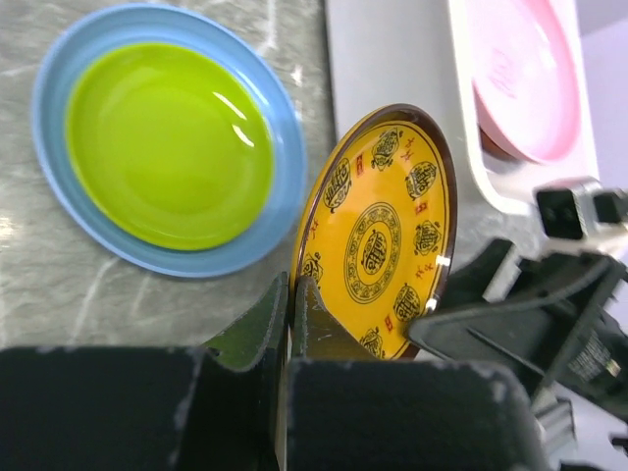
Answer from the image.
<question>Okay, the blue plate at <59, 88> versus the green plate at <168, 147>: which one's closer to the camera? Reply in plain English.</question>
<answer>From the camera's viewpoint, the closer of the blue plate at <59, 88> and the green plate at <168, 147> is the blue plate.</answer>
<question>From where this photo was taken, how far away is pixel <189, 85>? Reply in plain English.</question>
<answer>The depth of pixel <189, 85> is 29.6 cm.</answer>
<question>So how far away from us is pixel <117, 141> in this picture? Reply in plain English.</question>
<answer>Pixel <117, 141> has a depth from the camera of 26.0 cm.</answer>
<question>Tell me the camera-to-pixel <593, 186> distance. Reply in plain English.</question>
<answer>From where the picture was taken, pixel <593, 186> is about 26.1 cm away.</answer>
